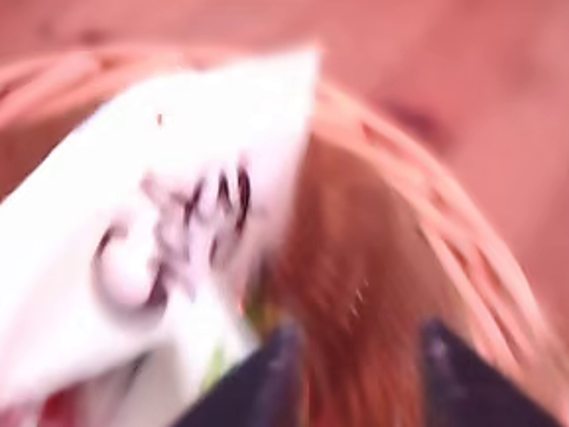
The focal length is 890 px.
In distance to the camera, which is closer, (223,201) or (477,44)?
(223,201)

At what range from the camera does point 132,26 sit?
0.41 metres

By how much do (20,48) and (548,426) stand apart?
1.129 feet

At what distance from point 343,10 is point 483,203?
12.5 cm

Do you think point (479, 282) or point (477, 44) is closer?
point (479, 282)

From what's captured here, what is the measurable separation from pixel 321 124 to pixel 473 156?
0.17 m

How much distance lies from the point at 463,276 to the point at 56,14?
271mm

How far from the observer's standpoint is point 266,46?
41.1cm

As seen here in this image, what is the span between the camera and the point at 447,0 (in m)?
0.44

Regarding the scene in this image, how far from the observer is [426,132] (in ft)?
1.27

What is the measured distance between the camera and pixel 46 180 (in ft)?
0.62

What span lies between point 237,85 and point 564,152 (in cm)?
22.8

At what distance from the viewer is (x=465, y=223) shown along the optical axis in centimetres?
21.4

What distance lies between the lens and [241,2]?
1.398ft

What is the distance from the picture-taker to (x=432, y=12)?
1.425 feet

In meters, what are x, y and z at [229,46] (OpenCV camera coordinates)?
(-0.026, -0.077, 0.409)

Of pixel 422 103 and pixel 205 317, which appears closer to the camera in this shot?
pixel 205 317

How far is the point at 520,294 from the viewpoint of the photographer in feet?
0.67

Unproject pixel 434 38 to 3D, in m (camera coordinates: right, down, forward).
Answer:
(0.072, -0.085, 0.424)

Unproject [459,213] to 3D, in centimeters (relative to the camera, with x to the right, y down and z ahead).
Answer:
(4.3, 0.0, 21.6)
